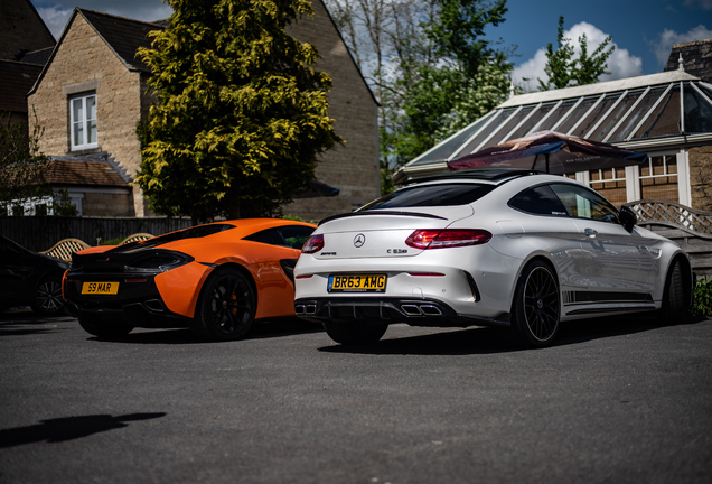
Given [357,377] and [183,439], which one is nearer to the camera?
[183,439]

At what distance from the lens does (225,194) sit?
17.9 meters

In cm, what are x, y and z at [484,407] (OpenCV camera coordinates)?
(71, 91, 408)

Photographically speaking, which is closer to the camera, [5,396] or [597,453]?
[597,453]

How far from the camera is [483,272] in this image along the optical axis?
5.85 metres

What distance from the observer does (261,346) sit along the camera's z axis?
23.5 feet

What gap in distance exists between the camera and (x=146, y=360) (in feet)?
20.9

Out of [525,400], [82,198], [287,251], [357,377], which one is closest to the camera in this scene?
[525,400]

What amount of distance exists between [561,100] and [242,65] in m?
9.98

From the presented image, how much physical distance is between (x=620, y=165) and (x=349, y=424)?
39.4ft

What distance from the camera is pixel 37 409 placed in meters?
4.30

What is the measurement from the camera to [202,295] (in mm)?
7520

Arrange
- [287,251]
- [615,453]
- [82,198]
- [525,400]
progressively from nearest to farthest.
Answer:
[615,453], [525,400], [287,251], [82,198]

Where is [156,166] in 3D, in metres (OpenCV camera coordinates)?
(-4.78, -1.81, 17.72)

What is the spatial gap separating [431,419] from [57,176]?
22.0 metres

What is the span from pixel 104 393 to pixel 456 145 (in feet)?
59.6

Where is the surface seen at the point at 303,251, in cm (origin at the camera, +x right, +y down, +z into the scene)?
(-48, 9, 677)

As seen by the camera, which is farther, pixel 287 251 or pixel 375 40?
pixel 375 40

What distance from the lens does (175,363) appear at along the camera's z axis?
6.11 metres

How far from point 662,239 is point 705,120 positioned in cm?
1091

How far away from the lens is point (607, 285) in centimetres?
709

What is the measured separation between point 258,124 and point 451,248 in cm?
1294

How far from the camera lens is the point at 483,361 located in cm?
575
